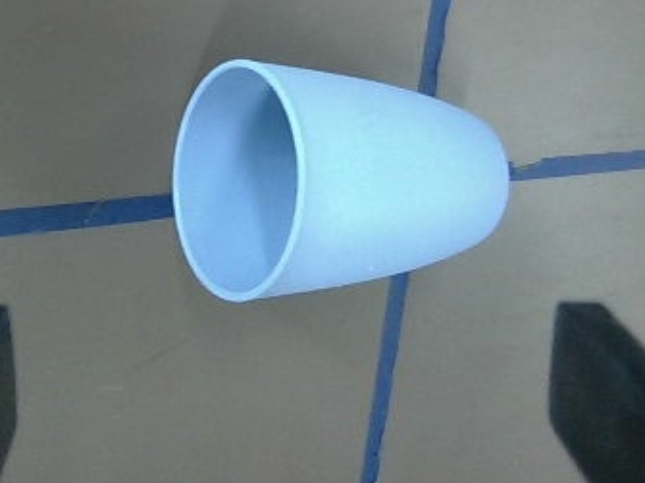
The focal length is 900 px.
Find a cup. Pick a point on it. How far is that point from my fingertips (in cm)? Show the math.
Where the fingertips would meet: at (280, 327), depth ≈ 15.9 cm
Cup: at (318, 179), depth ≈ 26.6 cm
Ahead = object depth - fingertip depth = 26.6 - 15.9 = 10.7 cm
Right of the fingertips ≈ 1.9 cm
Down from the fingertips ≈ -1.8 cm
Total distance = √(ahead² + right² + down²) = √(10.7² + 1.9² + (-1.8)²) = 11.0 cm
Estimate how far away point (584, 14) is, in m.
0.40
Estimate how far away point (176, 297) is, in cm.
34.7
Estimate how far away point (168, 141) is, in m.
0.33
